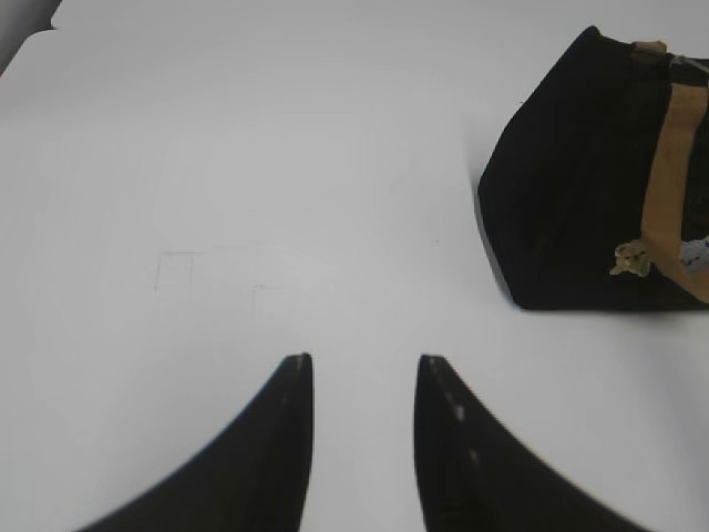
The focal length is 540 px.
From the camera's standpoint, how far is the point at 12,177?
496 millimetres

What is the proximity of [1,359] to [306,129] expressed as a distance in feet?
1.13

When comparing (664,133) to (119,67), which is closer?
(664,133)

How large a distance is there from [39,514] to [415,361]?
0.26 meters

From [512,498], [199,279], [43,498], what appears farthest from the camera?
[199,279]

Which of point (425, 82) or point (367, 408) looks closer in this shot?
point (367, 408)

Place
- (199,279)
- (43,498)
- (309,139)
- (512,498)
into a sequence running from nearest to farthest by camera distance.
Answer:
(512,498)
(43,498)
(199,279)
(309,139)

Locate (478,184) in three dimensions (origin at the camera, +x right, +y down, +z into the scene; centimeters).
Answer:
(12.0, -6.6, 54.3)

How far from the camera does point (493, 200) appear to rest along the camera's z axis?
48.2cm

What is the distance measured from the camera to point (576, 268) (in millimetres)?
413

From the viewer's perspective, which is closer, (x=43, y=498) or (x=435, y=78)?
(x=43, y=498)

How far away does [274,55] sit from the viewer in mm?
671

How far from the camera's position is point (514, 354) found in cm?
41.6

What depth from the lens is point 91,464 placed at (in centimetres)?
34.0

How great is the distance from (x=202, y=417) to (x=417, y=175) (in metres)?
0.31

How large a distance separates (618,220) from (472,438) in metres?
0.34

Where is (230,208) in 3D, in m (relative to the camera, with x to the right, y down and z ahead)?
(-0.115, -0.038, 0.493)

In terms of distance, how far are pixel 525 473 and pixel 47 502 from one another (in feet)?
1.13

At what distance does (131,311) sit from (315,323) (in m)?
0.14

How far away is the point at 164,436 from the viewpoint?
1.165 ft

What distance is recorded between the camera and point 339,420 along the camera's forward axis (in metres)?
0.37

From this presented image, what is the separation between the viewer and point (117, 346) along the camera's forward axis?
15.51 inches

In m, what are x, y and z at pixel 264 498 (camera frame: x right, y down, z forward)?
(-0.012, 0.031, 0.069)
